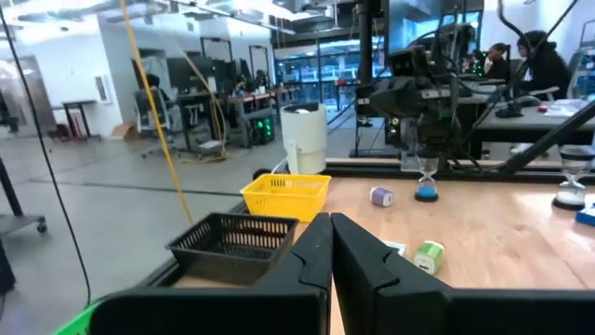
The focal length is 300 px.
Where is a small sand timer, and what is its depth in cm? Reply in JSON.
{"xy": [577, 156], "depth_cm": 49.2}
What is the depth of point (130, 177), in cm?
375.9
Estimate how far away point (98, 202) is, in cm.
307.3
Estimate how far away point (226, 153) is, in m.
4.127
